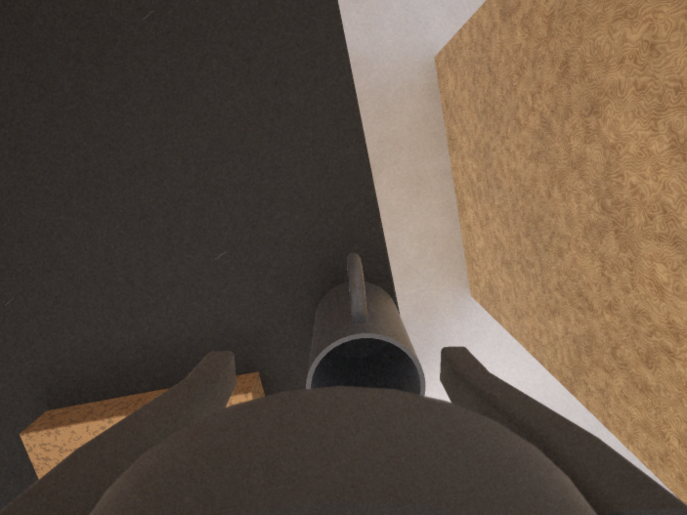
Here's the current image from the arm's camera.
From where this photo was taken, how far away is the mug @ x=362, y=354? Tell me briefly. 35.5 centimetres from the camera.
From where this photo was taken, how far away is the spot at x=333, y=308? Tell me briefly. 29.5 centimetres from the camera.
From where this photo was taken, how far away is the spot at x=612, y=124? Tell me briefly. 43.5 centimetres from the camera.
